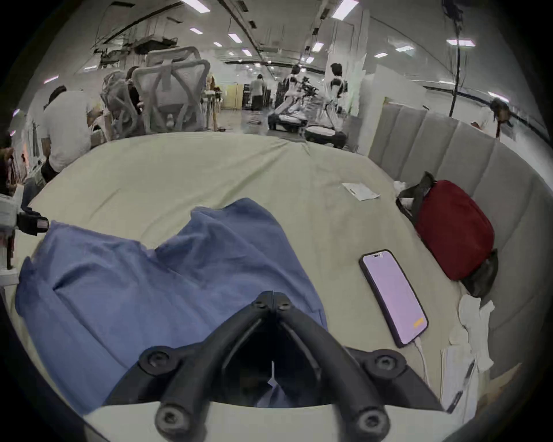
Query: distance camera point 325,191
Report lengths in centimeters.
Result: It's roughly 39.7cm from the lens.
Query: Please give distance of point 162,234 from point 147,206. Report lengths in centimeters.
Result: Close to 10.4cm.
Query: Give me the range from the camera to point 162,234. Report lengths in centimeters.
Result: Maybe 22.5cm.
